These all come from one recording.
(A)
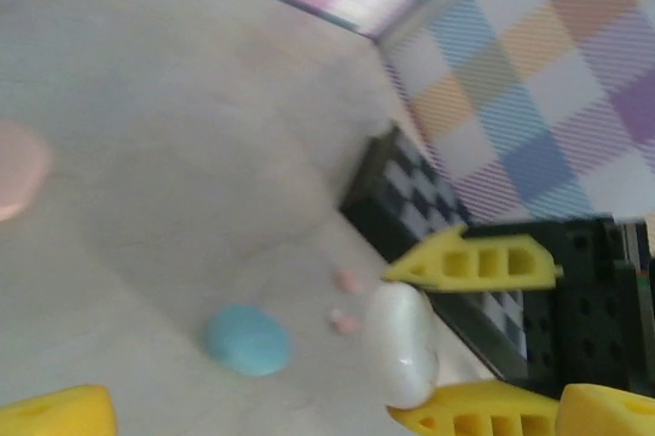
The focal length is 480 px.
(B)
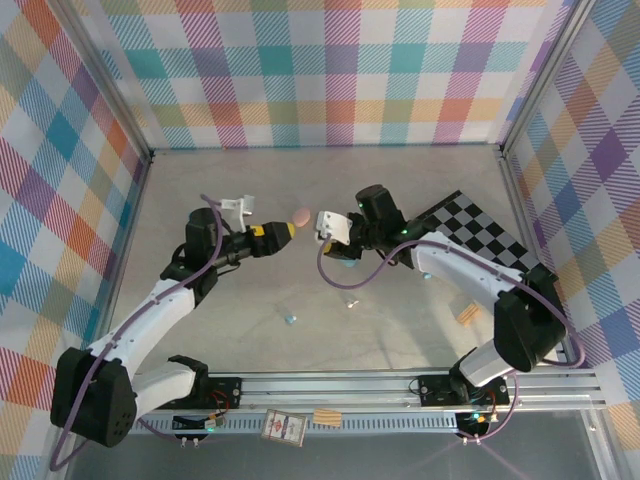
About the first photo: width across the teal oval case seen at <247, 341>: 62 mm
